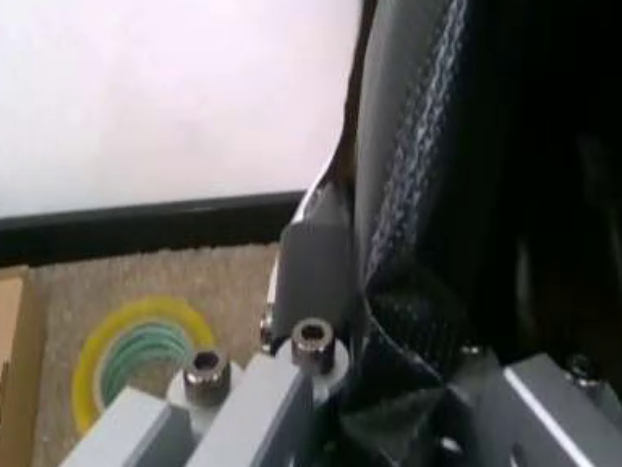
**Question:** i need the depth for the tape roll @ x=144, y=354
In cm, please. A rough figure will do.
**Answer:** 49 cm

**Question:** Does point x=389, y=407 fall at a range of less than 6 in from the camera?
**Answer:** Yes

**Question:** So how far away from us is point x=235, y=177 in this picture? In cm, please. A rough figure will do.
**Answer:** 53 cm

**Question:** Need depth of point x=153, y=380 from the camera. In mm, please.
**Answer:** 488 mm

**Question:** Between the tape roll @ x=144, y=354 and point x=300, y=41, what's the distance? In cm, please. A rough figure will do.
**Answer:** 26 cm

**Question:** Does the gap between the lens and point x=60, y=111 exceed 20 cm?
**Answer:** Yes

